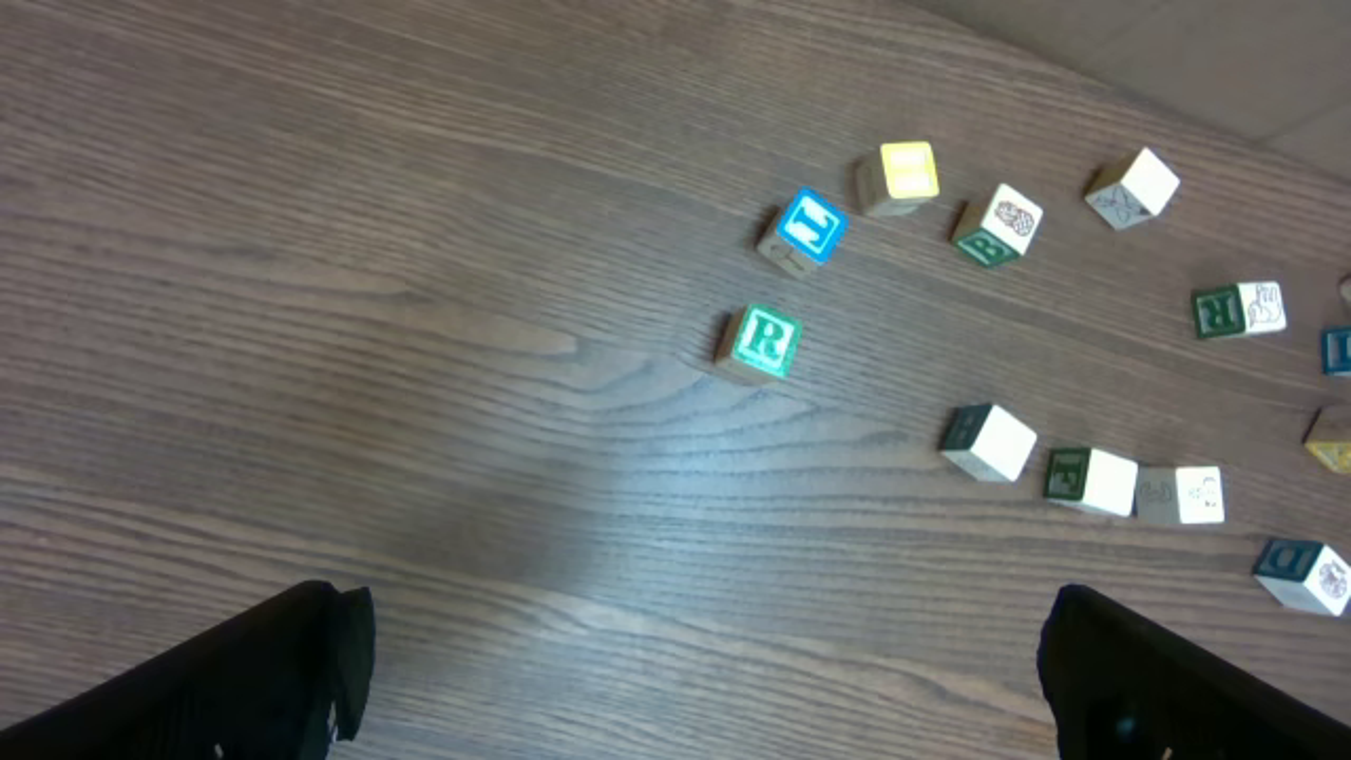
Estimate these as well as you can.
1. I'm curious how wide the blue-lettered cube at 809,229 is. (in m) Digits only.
0.032
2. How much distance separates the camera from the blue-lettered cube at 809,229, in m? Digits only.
0.345
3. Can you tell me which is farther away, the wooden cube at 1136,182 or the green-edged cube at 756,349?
wooden cube
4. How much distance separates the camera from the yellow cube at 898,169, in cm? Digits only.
36.0
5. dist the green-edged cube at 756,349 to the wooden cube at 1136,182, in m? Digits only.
0.258
